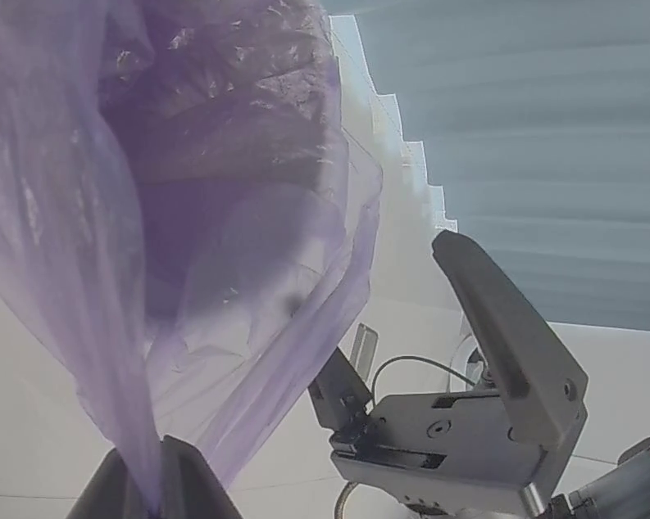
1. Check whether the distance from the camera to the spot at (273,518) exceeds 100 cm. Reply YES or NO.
NO.
